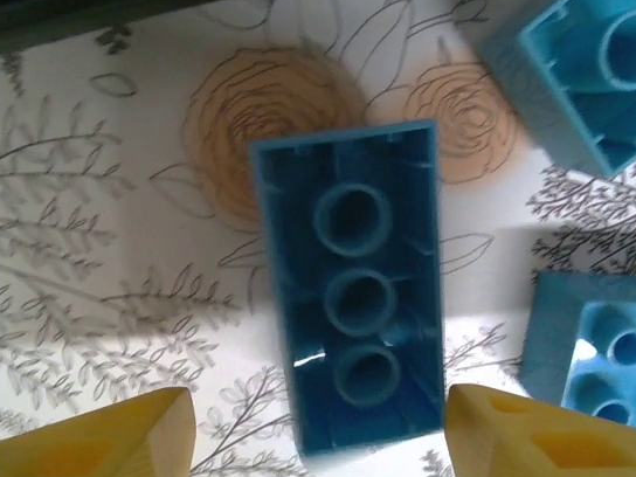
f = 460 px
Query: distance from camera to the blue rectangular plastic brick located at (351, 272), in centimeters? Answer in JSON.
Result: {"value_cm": 8.7}
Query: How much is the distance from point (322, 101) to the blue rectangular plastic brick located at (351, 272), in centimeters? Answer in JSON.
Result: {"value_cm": 3.8}
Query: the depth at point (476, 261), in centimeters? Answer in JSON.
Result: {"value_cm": 11.0}
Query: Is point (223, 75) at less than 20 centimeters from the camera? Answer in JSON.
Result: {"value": true}
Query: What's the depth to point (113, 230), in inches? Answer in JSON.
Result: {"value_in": 4.1}
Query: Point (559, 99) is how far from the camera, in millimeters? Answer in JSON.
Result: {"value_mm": 78}
